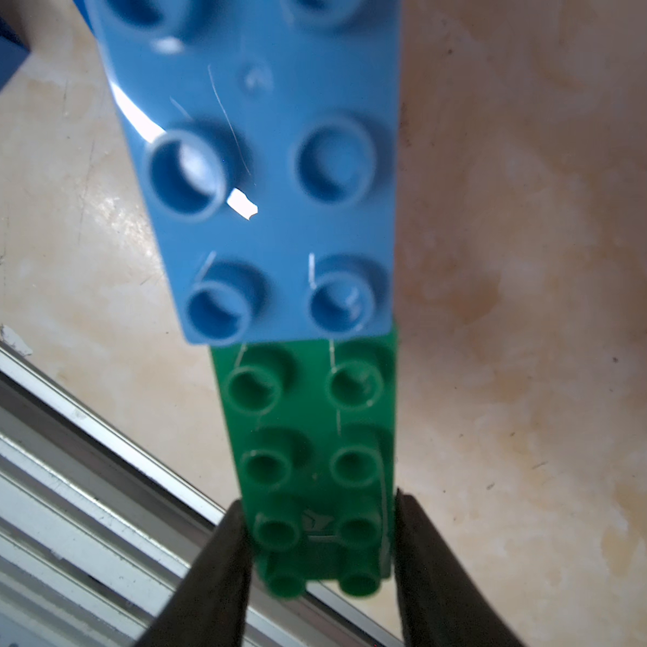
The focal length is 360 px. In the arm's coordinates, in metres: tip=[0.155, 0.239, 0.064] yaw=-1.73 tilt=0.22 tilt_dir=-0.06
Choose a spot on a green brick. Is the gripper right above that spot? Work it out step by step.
Green brick: at (306, 394)
Where the gripper would land: (321, 527)
Error right in the image ≈ -0.004 m
Error up in the image ≈ 0.041 m
Image right, in the arm's axes = (cos(yaw), sin(yaw)) = (cos(-1.73), sin(-1.73)) = (-0.159, -0.987)
Image up, in the arm's axes = (-sin(yaw), cos(yaw)) = (0.987, -0.159)
Move = error right · image right + error up · image up = -0.004 · (-0.159, -0.987) + 0.041 · (0.987, -0.159) = (0.041, -0.003) m
New position = tip + move = (0.155, 0.239) + (0.041, -0.003) = (0.196, 0.236) m
Distance to move = √(0.041² + (-0.003)²) = 0.041 m
Lined up (within 0.02 m)? 0.041 ≥ 0.02, so no
